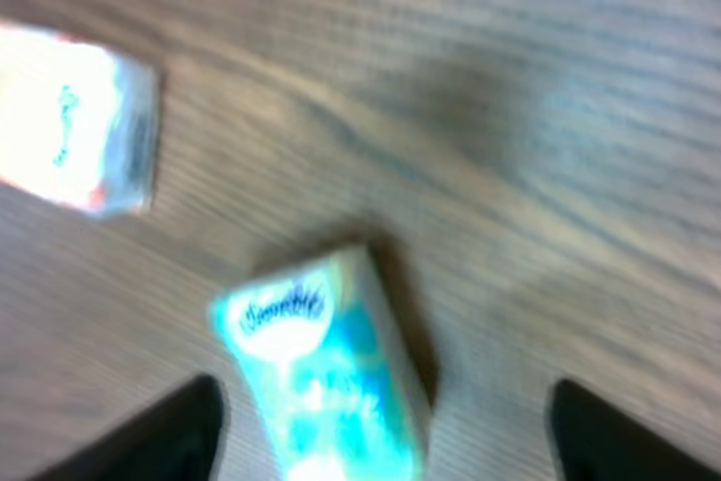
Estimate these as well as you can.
- the teal plastic-wrapped packet at <303, 322> depth along approach from fingertips (mm): 35
- the teal plastic-wrapped packet at <303, 322> horizontal side vs hand: left
